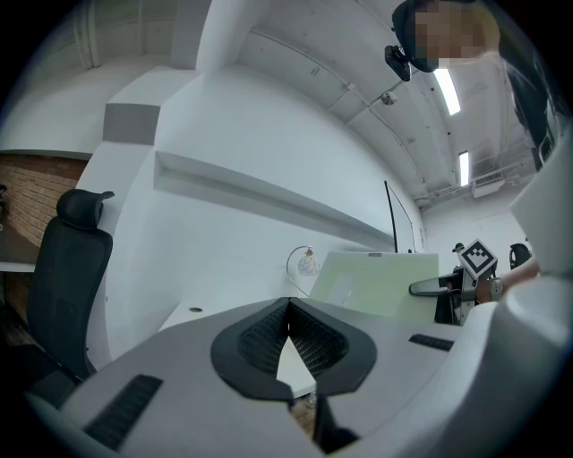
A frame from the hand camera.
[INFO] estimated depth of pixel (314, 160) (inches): 42
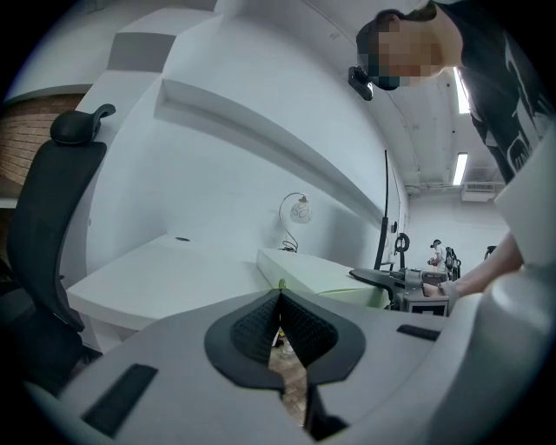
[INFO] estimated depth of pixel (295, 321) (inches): 3
